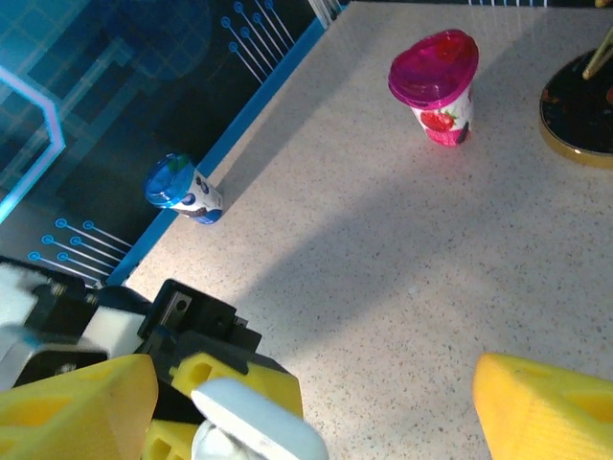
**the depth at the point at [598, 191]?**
0.365 metres

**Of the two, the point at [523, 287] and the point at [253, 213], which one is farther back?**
the point at [253, 213]

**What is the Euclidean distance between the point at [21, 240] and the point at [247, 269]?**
0.404 metres

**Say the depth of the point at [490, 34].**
0.525 metres

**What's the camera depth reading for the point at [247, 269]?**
0.555 metres

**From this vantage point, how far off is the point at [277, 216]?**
0.574 metres

